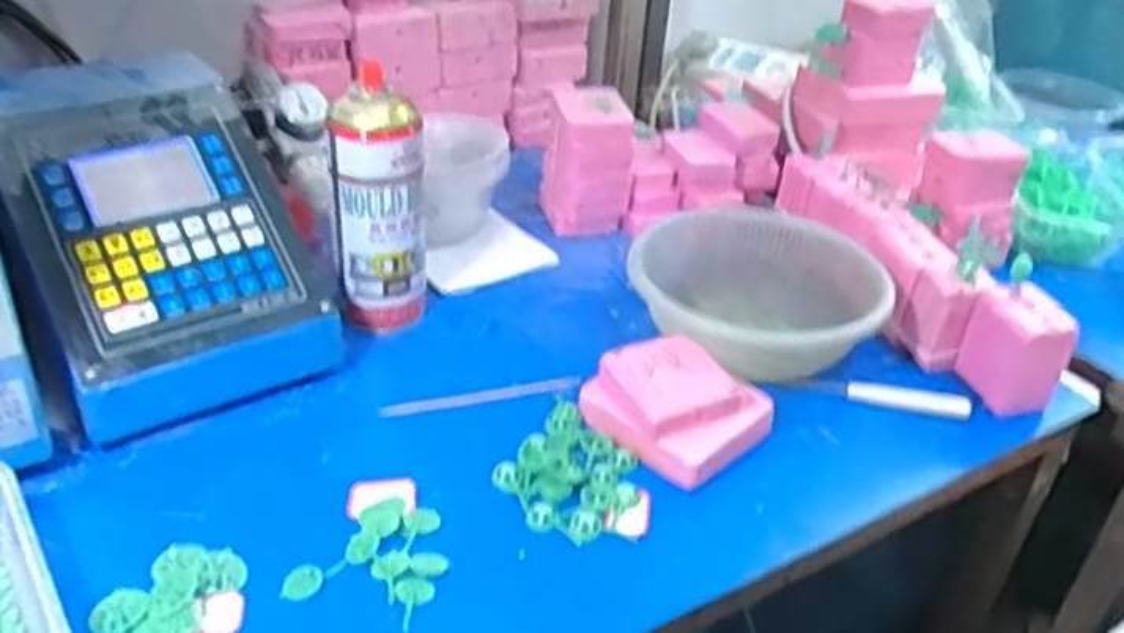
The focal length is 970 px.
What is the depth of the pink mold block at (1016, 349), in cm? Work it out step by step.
Endpoints: (1045, 292), (987, 408)
Actual span ≈ 9.0 cm
Span in pixels = √((1045 - 987)² + (408 - 292)²) = 130 px
Depth = focal length · actual span / span in pixels = 970 · 9.0 / 130 = 67.2 cm
